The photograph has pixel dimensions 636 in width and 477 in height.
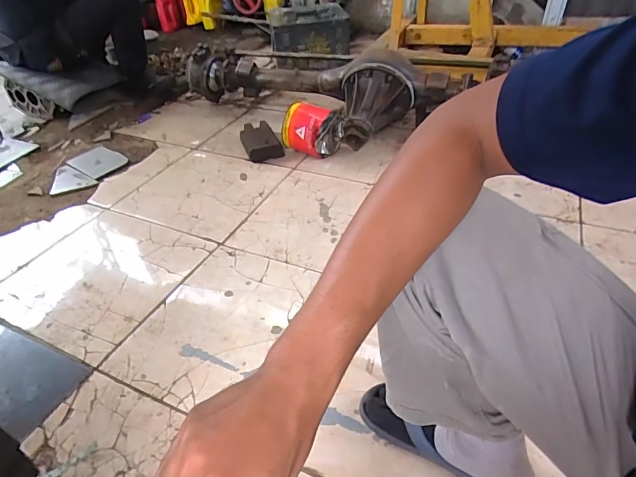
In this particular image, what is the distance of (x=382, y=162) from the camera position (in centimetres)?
140.3

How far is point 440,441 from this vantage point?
1.895ft

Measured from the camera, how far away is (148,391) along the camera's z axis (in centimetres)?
76.0

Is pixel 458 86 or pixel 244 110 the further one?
pixel 244 110

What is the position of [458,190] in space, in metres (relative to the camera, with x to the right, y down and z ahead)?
(0.105, -0.036, 0.314)

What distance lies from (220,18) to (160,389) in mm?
2353

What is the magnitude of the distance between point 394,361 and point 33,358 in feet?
2.36

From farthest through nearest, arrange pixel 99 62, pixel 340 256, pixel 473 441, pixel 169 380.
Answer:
pixel 99 62, pixel 169 380, pixel 473 441, pixel 340 256

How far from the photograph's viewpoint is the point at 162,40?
2442mm

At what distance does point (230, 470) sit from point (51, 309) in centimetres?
85.8

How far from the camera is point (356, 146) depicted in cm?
142.8

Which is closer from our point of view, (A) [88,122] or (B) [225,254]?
(B) [225,254]

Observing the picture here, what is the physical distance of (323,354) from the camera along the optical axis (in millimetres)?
284

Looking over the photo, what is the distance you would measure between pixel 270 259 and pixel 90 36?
1242 millimetres

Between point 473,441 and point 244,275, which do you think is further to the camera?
point 244,275

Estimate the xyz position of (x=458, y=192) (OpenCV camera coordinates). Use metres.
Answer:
(0.105, -0.034, 0.316)

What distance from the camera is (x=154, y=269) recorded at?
1010mm

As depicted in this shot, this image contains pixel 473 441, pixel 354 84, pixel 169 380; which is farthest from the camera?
pixel 354 84

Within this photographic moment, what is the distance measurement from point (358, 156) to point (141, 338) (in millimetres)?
878

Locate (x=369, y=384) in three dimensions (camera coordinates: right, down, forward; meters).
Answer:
(0.090, 0.257, 0.742)

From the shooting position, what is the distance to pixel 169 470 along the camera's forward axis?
0.842ft

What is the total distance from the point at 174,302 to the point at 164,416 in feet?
0.89

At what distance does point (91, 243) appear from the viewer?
108.5 cm
